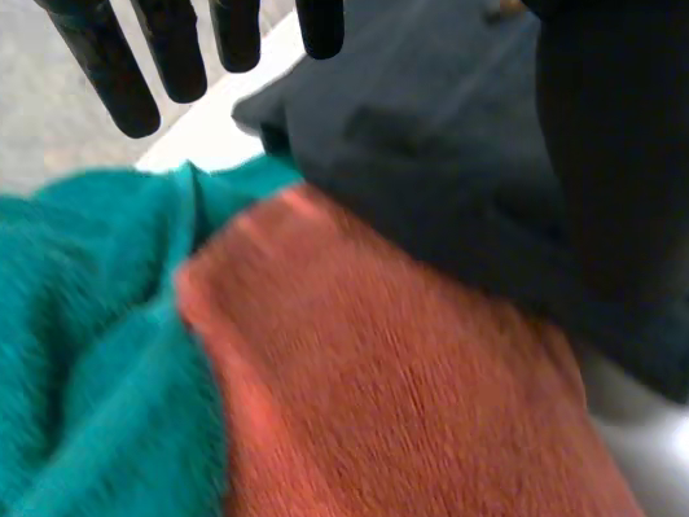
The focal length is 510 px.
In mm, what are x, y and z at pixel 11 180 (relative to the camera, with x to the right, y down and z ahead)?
(-356, -83, 529)

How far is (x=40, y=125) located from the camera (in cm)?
52.7

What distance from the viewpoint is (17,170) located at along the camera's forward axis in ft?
1.73

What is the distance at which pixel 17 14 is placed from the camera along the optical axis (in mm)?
487

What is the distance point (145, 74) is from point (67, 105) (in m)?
0.09

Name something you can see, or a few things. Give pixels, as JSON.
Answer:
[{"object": "dark garment", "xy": [438, 149]}, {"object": "green cloth", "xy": [38, 358]}, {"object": "orange cloth", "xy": [399, 382]}]

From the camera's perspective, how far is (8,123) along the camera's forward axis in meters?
0.51

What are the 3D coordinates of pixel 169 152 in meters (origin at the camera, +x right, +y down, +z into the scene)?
(-0.192, -0.116, 0.547)

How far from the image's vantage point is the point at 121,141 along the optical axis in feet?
1.88

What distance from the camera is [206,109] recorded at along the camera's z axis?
0.57 meters

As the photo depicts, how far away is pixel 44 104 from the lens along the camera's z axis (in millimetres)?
523

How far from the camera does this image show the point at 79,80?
0.53 meters
